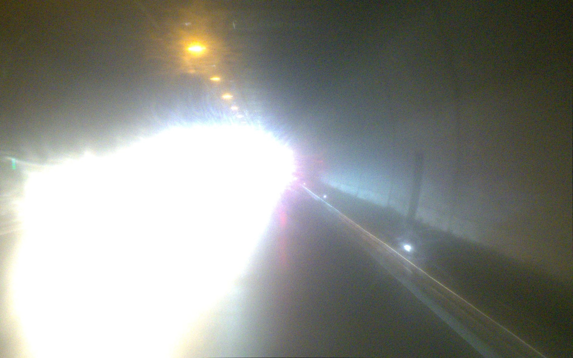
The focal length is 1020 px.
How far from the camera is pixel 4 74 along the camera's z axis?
25.2 meters

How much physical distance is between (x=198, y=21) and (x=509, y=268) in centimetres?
1335

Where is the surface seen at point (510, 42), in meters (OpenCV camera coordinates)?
(3.18, -1.87, 14.44)

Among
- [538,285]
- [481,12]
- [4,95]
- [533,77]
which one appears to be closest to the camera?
[538,285]

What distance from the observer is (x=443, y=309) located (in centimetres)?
1080

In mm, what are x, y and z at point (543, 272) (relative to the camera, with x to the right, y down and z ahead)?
(3134, 1171, 12400)

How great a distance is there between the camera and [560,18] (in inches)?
475

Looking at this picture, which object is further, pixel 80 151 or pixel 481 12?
pixel 80 151

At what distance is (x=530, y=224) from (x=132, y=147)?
405 inches

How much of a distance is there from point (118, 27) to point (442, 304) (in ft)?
59.0

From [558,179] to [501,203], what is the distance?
3037 millimetres

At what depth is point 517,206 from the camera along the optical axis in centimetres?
1456

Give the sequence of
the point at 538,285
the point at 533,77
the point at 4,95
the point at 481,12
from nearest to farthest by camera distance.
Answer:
the point at 538,285 → the point at 533,77 → the point at 481,12 → the point at 4,95

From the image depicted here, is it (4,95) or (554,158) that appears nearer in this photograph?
(554,158)

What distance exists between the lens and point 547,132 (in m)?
13.4

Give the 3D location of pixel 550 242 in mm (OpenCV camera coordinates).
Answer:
(3234, 812, 12442)

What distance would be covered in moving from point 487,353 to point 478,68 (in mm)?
9436

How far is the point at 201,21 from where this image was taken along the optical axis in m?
24.7

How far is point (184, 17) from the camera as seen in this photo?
24.5 meters

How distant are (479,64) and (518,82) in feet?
9.50

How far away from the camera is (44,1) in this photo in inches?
822

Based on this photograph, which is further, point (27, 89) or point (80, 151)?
point (27, 89)

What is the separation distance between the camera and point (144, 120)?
856 inches
